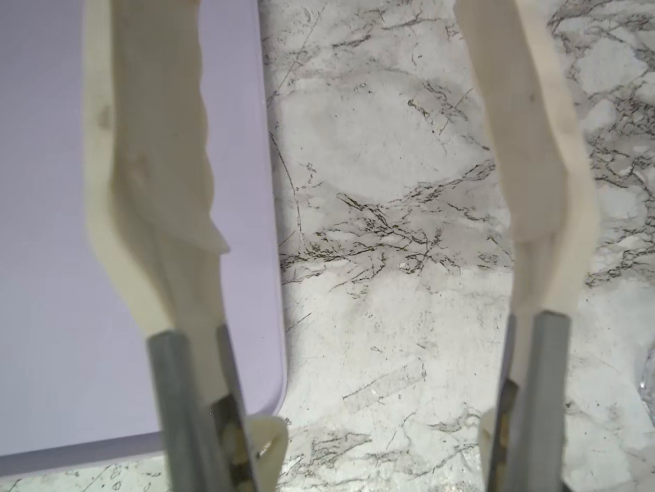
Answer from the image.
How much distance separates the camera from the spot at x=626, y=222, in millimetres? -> 228
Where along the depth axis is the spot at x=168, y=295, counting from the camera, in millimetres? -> 69
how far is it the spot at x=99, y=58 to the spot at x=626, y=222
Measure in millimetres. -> 307
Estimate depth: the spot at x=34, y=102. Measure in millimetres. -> 270
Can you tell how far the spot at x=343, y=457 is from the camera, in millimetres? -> 228
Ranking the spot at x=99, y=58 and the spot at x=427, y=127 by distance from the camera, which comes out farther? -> spot at x=427, y=127
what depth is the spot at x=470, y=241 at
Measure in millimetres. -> 237
